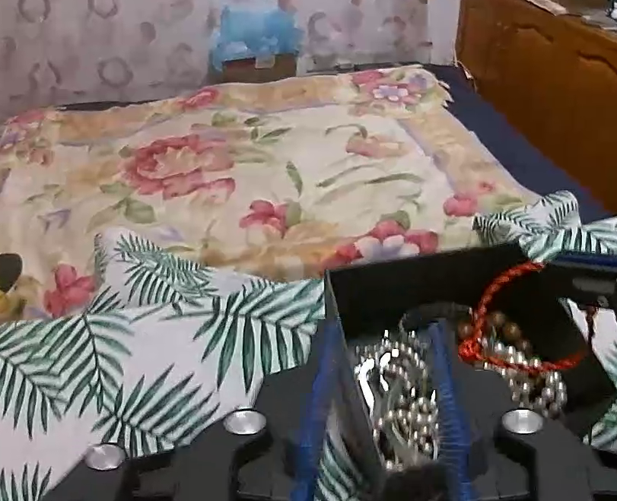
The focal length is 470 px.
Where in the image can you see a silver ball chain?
(401, 385)

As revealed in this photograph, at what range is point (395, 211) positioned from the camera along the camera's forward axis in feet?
2.80

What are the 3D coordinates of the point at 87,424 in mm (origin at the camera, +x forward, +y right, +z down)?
(256, -141, 108)

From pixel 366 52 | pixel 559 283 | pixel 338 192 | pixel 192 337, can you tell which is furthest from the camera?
pixel 366 52

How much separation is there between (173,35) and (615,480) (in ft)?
6.77

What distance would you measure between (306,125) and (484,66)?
3.958 feet

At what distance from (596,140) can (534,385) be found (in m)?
1.47

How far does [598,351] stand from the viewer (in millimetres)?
275

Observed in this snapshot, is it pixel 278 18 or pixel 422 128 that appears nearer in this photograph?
pixel 422 128

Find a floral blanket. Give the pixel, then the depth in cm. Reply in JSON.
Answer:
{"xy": [233, 172], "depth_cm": 100.2}

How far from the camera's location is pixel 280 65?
5.823ft

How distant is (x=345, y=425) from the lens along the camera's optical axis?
256 mm

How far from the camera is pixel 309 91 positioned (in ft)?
4.27

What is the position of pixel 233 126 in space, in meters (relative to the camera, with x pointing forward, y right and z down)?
(1.165, -0.199, -0.313)

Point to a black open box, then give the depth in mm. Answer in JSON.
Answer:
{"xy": [424, 286], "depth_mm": 285}

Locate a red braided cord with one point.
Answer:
(500,301)

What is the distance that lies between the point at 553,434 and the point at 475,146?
1101mm

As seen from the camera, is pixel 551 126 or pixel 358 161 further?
pixel 551 126

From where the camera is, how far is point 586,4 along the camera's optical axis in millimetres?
1329

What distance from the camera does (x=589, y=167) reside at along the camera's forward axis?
1416 mm

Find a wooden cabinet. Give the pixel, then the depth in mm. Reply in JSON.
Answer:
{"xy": [614, 96], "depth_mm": 1218}

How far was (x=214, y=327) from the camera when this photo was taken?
1.028ft
